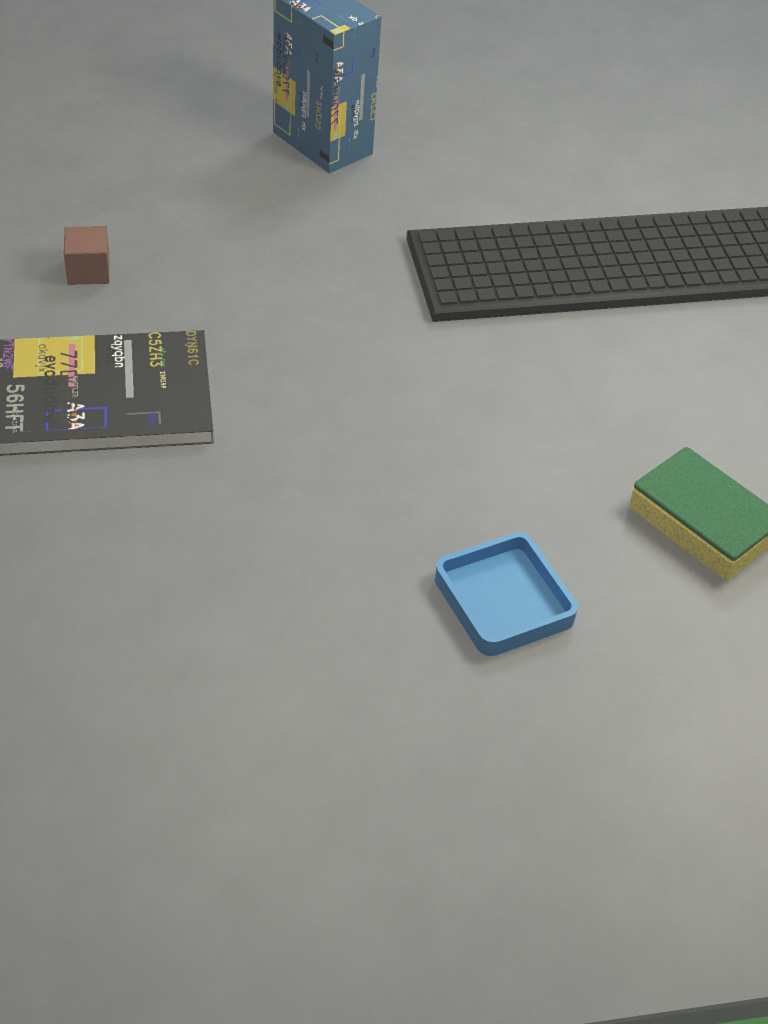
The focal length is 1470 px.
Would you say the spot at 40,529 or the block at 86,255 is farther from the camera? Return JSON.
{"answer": "block at 86,255"}
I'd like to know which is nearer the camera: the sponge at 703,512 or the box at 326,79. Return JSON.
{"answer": "sponge"}
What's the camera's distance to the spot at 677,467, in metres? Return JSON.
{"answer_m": 1.25}
